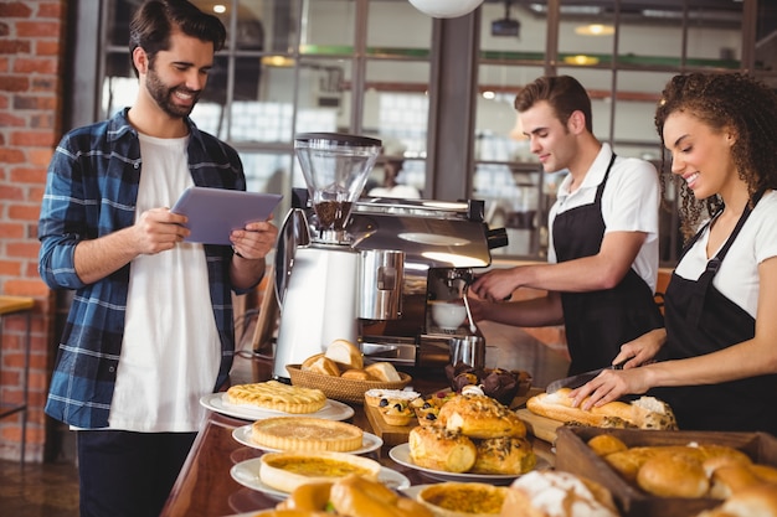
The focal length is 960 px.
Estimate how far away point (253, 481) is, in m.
1.24
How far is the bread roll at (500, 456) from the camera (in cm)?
134.2
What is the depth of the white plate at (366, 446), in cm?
146.6
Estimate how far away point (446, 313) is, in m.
2.35
